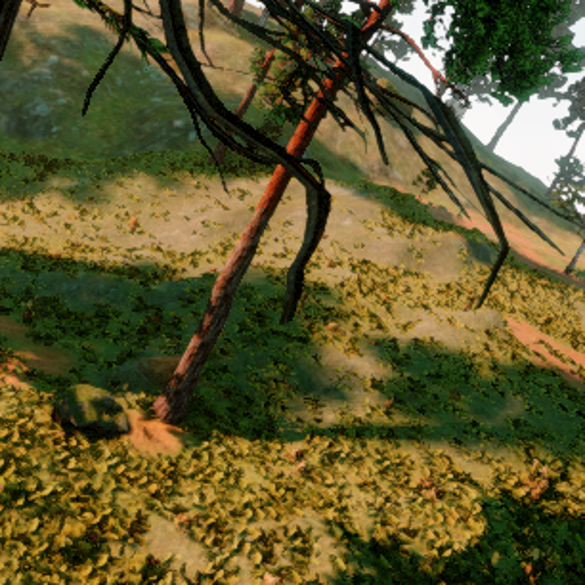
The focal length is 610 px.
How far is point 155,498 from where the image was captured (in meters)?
14.0

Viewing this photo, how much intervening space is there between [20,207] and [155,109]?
1492 centimetres

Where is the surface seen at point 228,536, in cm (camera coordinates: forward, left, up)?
(1317, 126, -484)

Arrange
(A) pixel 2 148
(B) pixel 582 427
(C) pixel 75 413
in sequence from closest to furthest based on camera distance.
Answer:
(C) pixel 75 413 < (B) pixel 582 427 < (A) pixel 2 148

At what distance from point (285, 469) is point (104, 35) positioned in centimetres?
4282

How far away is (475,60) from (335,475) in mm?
10359

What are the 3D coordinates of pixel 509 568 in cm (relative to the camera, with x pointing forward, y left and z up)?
(1295, -443, -551)

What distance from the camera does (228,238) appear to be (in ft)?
97.2

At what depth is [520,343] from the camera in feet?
78.5

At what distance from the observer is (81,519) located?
13033 millimetres

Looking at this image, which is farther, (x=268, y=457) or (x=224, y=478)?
(x=268, y=457)

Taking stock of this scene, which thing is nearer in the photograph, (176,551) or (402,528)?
(176,551)

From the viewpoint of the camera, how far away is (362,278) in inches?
1029

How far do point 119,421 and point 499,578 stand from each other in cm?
913

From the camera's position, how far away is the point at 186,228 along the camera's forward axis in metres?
30.1

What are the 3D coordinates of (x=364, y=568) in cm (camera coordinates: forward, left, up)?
(1270, -145, -533)

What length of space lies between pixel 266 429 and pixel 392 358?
5.35 meters

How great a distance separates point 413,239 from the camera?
99.2 ft

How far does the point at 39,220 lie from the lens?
2950 centimetres

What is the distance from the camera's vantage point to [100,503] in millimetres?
13443

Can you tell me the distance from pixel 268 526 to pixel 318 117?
9580 mm

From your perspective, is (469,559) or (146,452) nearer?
(469,559)

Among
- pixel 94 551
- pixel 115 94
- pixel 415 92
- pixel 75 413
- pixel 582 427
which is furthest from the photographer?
pixel 415 92
